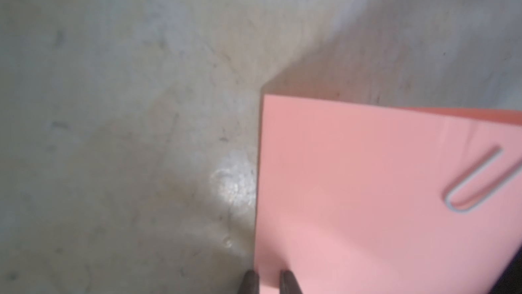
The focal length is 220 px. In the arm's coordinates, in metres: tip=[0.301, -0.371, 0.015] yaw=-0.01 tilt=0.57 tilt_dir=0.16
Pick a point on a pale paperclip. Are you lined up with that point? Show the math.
Pale paperclip: pixel (500, 169)
Where the gripper would land: (262, 277)
Gap right in the picture ≈ 0.076 m
Gap up in the picture ≈ 0.047 m
Picture right, in the arm's axes = (cos(yaw), sin(yaw)) = (cos(-0.01), sin(-0.01)) = (1.000, -0.010)
Picture up, in the arm's axes = (-sin(yaw), cos(yaw)) = (0.010, 1.000)
Move = gap right · picture right + gap up · picture up = 0.076 · (1.000, -0.010) + 0.047 · (0.010, 1.000) = (0.076, 0.046) m
New position = tip + move = (0.301, -0.371) + (0.076, 0.046) = (0.377, -0.325) m
Length of the move = √(0.076² + 0.046²) = 0.089 m
Lined up (within 0.02 m)? 0.089 ≥ 0.02, so no
